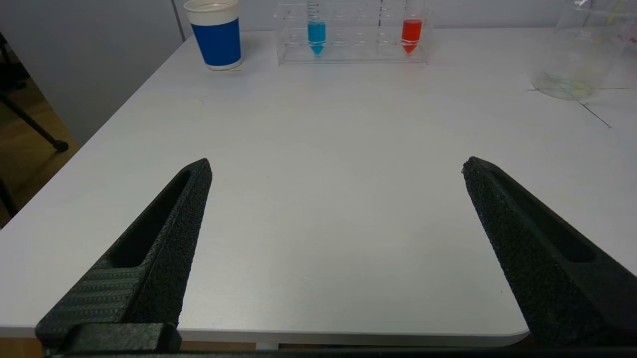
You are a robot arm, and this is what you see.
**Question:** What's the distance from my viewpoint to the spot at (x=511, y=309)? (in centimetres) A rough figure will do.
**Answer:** The distance between the lens and the spot at (x=511, y=309) is 21 cm.

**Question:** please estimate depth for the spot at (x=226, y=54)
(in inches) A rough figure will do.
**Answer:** Seen from the camera, the spot at (x=226, y=54) lies at a depth of 20 in.

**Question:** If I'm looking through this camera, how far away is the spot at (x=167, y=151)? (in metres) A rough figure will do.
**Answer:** The z-distance from the camera to the spot at (x=167, y=151) is 0.36 m.

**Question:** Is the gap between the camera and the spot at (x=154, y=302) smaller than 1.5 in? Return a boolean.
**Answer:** false

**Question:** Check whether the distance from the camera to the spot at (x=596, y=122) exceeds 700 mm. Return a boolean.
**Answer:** false

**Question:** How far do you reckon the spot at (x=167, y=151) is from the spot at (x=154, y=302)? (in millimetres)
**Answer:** Measured point to point, the spot at (x=167, y=151) and the spot at (x=154, y=302) are 316 mm apart.

